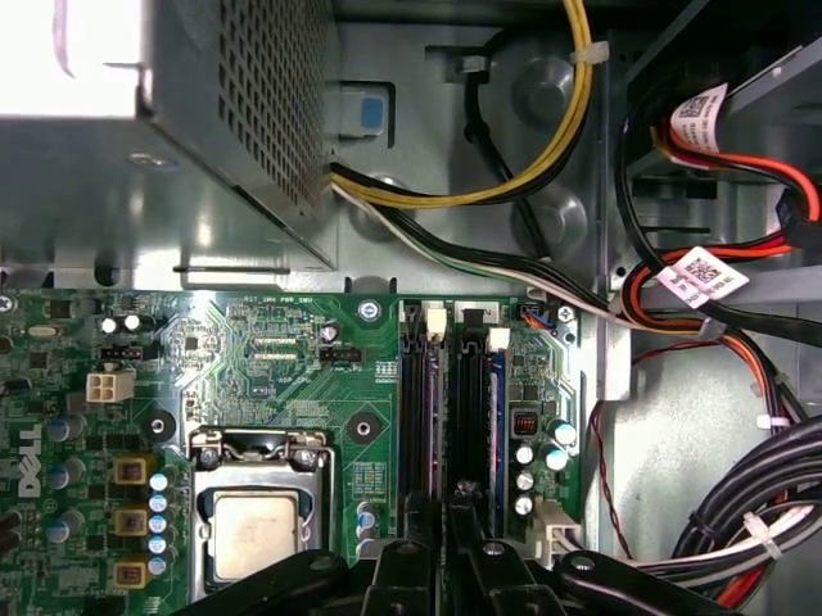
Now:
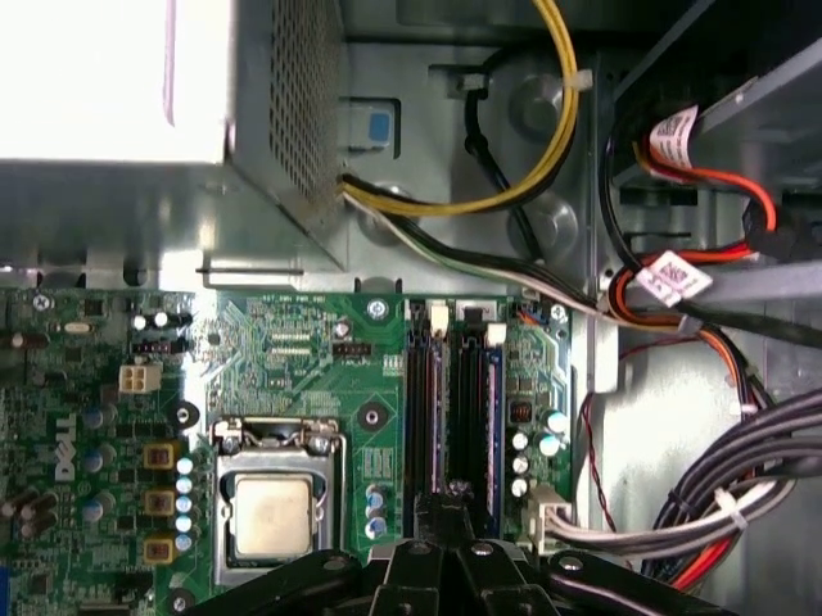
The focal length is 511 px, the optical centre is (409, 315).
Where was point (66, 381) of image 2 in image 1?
[30, 389]
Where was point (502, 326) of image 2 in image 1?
[505, 329]
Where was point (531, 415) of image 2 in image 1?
[536, 426]
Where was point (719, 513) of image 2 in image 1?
[749, 541]
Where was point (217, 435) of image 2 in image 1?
[195, 448]
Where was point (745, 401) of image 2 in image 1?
[775, 413]
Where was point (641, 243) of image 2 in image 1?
[656, 238]
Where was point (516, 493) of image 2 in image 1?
[521, 511]
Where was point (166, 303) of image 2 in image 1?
[139, 304]
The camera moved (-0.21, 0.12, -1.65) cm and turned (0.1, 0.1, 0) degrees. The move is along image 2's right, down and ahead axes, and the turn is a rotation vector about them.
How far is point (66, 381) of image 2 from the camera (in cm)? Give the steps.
Same point in image 1: (30, 389)
Lens distortion: small
Corrected for the turn = (30, 389) rotated by (-0.1, -0.1, 0) degrees = (29, 390)
Disparity in x = 29 − 66 = -37 px
Pixels from centre = 29 − 409 = -380 px
Depth = (focal length × move right − pixels from centre × move ahead) ÷ disparity = (511 × (-0.21) − (-380) × (-1.65)) ÷ (-37) = (-107.31 − 627) ÷ (-37) = -734.31 ÷ (-37) = 19.8 cm
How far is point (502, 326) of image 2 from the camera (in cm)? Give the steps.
Same point in image 1: (505, 329)
Lens distortion: small
Corrected for the turn = (505, 329) rotated by (-0.1, -0.1, 0) degrees = (504, 330)
Disparity in y = 330 − 326 = 4 px, too small to triangulate
Depth by eye ≈ 18.3 cm
